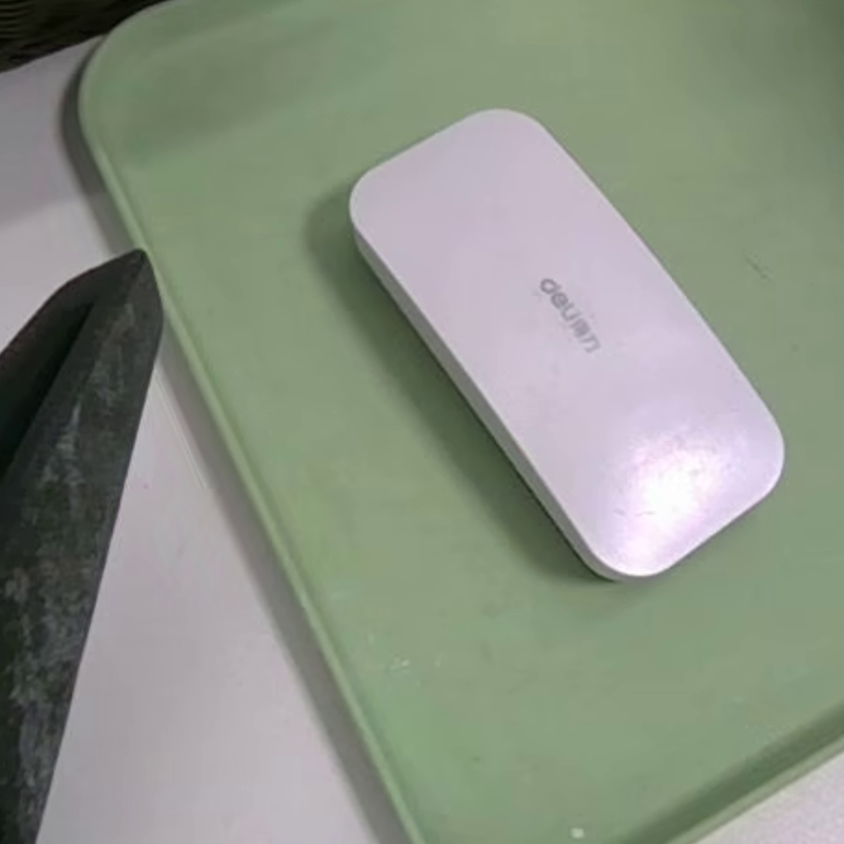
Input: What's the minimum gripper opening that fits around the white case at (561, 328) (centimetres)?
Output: 6.1 cm.
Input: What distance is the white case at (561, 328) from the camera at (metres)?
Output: 0.301 m.
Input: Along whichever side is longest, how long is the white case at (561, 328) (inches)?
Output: 5.0 in.
